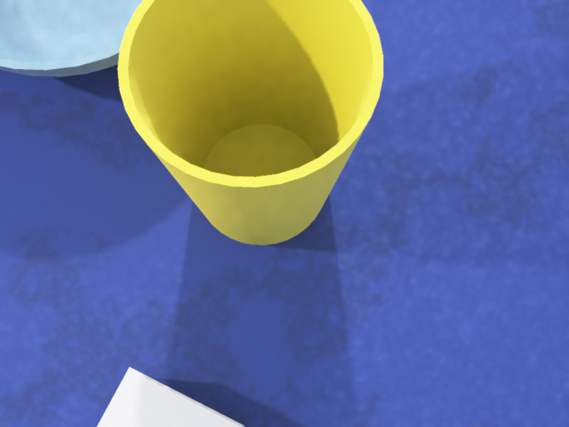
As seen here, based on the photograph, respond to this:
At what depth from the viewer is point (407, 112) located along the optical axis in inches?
13.60

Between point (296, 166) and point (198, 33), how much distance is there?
0.081m

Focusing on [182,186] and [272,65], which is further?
[272,65]

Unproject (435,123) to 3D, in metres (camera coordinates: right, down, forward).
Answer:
(0.065, -0.038, 0.344)

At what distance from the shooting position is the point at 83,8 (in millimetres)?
357

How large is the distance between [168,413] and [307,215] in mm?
86

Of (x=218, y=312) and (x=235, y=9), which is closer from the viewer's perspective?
(x=235, y=9)

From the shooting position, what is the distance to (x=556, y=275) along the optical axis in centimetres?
32.3

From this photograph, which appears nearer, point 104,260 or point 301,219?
point 301,219

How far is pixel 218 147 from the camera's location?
33.6cm

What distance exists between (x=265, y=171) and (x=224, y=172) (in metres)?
0.017

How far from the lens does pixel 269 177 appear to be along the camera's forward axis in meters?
0.227

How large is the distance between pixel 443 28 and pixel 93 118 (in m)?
0.159

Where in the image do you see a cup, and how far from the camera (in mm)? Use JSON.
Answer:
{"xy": [252, 102], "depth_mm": 324}

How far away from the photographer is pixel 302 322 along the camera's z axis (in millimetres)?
318

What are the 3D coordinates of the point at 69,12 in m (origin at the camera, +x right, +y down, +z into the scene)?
(-0.095, -0.089, 0.356)

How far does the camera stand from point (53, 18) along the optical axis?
1.166 feet

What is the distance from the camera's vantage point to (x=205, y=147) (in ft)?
1.082
